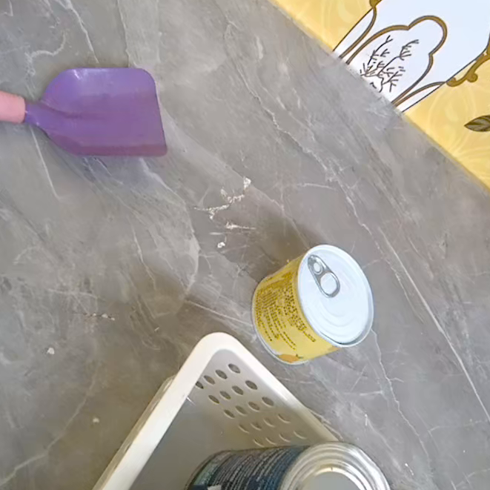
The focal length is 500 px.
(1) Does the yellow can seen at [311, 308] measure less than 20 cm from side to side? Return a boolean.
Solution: true
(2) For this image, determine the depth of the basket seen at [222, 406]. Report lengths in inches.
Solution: 13.4 in, roughly.
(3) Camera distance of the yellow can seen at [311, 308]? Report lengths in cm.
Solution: The depth is 35.9 cm.
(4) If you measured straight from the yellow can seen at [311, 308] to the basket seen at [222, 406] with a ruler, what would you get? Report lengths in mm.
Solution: They're about 91 mm apart.
